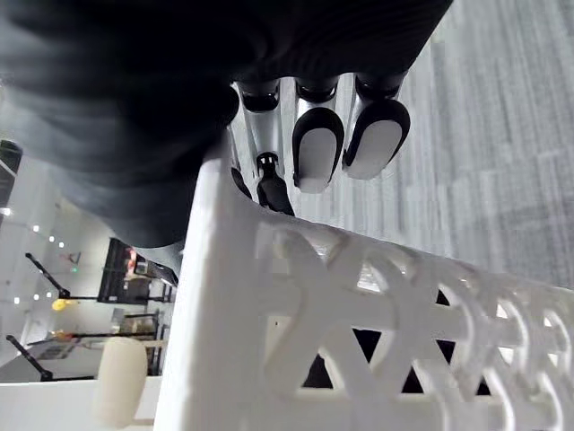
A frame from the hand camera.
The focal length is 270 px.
Question: What's the z-distance of the point at column 379, row 367 from the camera, in inches?
Answer: 2.4 in

Question: Work out how far the point at column 403, row 118 is from the point at column 379, row 367. Measure in inches.
Answer: 3.3 in

Question: The point at column 553, row 294 vs the point at column 224, row 138, which is nearer the lens?
Answer: the point at column 224, row 138

Question: what is distance of the point at column 535, row 172 to the camera
Measure in inches.
Answer: 20.2 in

Question: please estimate depth for the point at column 167, row 243
Measure in inches.
Answer: 2.9 in

Question: Is the point at column 495, row 210 at less than 10 in from the camera?
Answer: no

Question: distance from camera to the point at column 403, row 118, in inches?
Answer: 3.9 in

